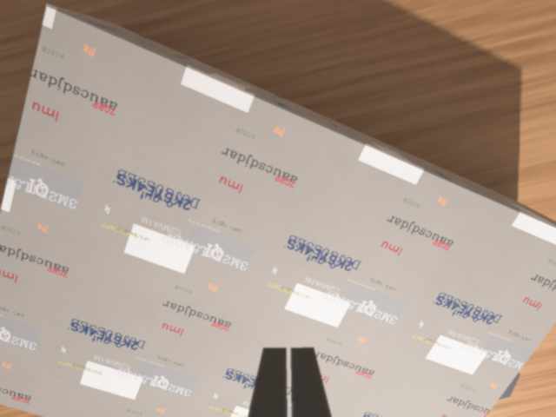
Along where the gripper points, the separation between its tips and the box @ (243, 248) is 80 mm.
Measured left/right from the fingertips, the box @ (243, 248) sits 18 mm to the left.
In the pointing direction, the distance still to close between the jaws and the point at (148, 408) is 79 mm.
The horizontal offset in the image from the tool tip to the point at (148, 408) is 67 mm to the left.
Measured along the approach axis, the fingertips are short of the point at (88, 368) by 77 mm.
For the fingertips to be even with the point at (368, 158), the arm must advance 82 mm.
From the hand's current position, the point at (88, 368) is to the left.
Taken left-right from the claw, the point at (368, 158) is located 32 mm to the right.
